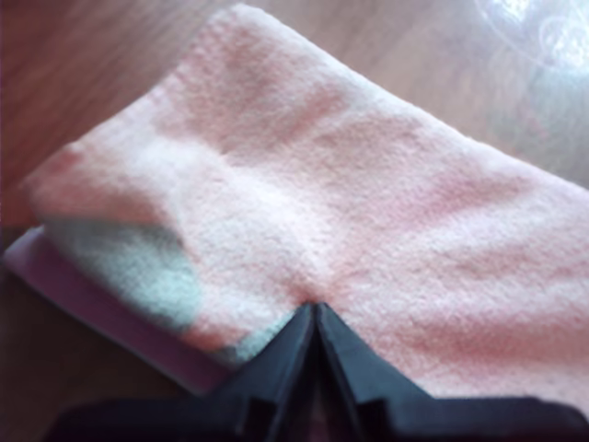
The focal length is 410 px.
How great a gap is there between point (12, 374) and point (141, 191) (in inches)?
2.16

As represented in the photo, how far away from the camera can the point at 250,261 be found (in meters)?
0.12

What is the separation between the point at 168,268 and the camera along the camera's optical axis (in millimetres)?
111

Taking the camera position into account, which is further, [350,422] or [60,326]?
[60,326]

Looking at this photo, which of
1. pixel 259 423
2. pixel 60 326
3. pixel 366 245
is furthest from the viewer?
pixel 366 245

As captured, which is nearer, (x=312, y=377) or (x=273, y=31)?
(x=312, y=377)

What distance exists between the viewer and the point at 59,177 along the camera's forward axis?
0.11 metres

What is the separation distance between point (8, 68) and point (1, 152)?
30 millimetres

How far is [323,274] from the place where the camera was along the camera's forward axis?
4.94 inches

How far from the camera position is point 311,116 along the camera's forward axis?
144mm

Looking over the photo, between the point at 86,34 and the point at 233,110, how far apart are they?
0.193 feet

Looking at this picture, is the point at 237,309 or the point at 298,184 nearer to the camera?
the point at 237,309

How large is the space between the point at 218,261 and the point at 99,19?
101 millimetres

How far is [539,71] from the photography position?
22.8cm

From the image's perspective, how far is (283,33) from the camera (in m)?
0.15

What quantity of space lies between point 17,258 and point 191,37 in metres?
0.10

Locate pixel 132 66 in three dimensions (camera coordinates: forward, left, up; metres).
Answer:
(0.146, 0.059, 0.056)

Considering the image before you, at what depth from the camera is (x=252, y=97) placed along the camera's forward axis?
14.2 cm

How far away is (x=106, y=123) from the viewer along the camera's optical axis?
12.0 centimetres

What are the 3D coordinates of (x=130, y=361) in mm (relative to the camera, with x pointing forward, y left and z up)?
(111, 45, -36)

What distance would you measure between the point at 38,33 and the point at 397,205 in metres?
0.13

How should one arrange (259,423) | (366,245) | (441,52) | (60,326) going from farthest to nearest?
1. (441,52)
2. (366,245)
3. (60,326)
4. (259,423)

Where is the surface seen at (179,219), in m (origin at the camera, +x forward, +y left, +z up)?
(0.116, 0.034, 0.002)
